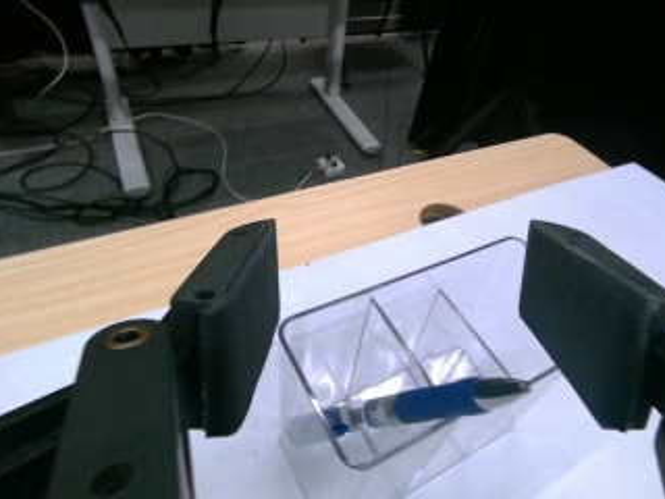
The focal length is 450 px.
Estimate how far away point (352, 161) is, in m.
1.50
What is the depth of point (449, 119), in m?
1.36
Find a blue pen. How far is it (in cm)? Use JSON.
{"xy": [472, 396], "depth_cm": 14.2}
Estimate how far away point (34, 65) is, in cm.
163.0
